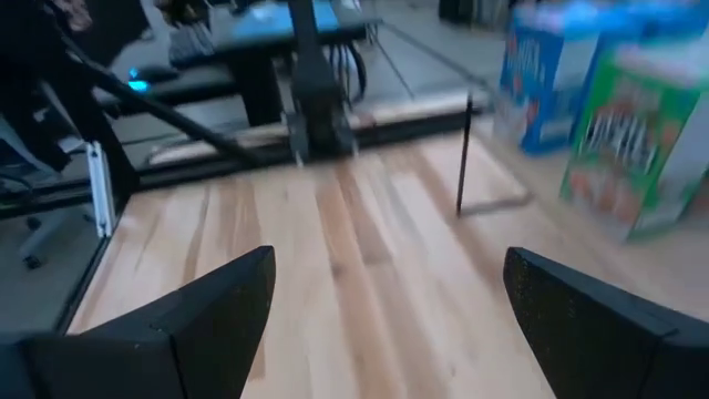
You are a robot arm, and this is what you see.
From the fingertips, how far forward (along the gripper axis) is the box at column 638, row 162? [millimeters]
That'd be 135 mm.

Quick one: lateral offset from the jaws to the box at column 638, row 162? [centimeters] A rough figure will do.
Maybe 17 cm to the right.

